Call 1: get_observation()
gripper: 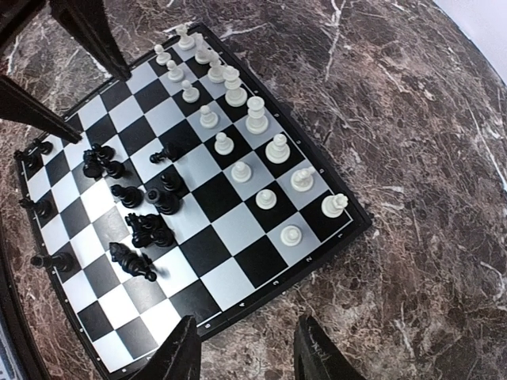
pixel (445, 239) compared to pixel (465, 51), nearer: pixel (445, 239)
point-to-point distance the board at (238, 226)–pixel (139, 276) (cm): 9.5
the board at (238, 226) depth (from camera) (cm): 21.5
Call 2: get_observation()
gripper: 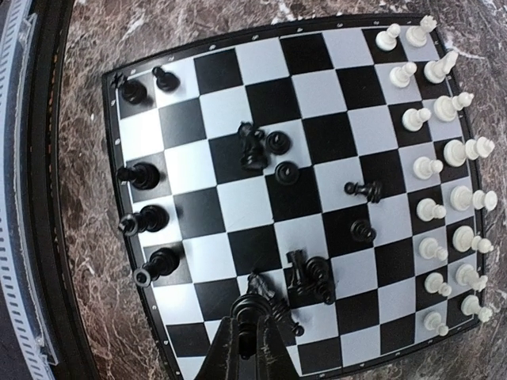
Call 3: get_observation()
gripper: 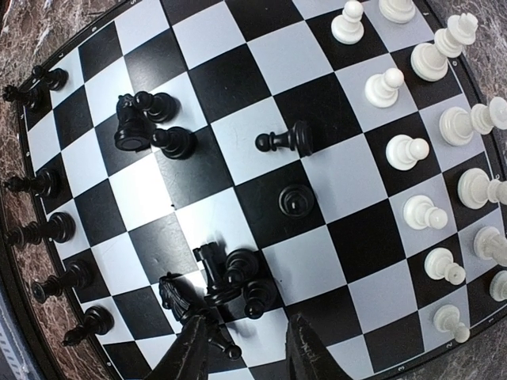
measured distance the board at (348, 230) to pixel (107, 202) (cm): 12.6
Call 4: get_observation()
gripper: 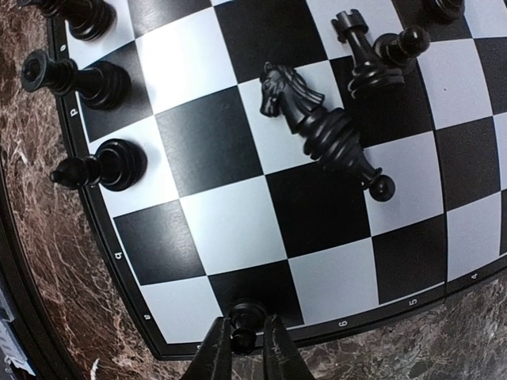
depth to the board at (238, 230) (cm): 9.5
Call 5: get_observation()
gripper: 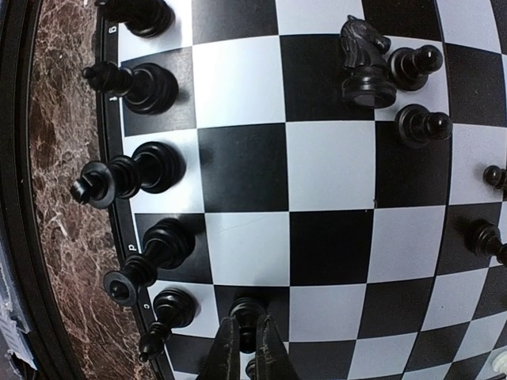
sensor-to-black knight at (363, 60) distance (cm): 7.2
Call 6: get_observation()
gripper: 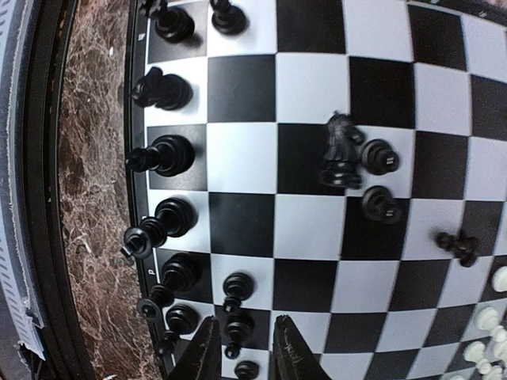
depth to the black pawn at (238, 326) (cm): 13.4
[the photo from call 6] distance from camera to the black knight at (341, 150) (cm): 10.3
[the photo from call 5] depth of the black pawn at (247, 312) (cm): 10.1
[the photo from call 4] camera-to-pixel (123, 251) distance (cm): 10.3
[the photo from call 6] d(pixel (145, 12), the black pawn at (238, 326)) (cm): 15.6
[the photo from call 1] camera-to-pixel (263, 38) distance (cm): 27.8
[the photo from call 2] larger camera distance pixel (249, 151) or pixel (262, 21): pixel (262, 21)
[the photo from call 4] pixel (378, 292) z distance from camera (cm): 9.4
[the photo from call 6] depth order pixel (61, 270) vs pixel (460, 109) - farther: pixel (61, 270)
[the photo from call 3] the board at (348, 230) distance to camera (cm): 11.6
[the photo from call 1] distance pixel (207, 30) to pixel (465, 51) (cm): 35.4
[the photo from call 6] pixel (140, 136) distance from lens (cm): 12.7
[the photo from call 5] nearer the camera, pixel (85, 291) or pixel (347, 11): pixel (347, 11)
